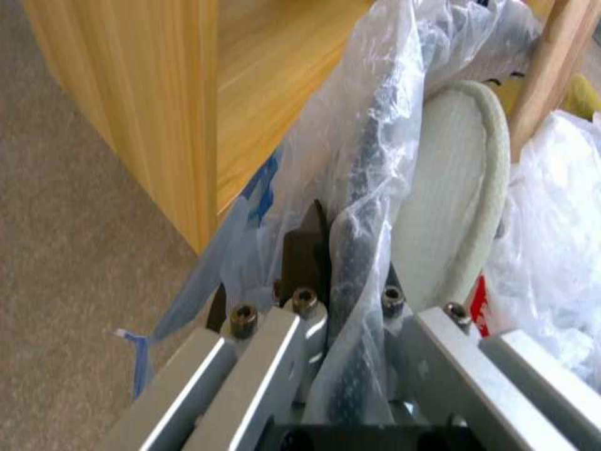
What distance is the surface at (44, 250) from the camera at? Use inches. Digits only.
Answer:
15.1
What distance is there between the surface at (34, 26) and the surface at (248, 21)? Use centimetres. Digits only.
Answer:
31.1
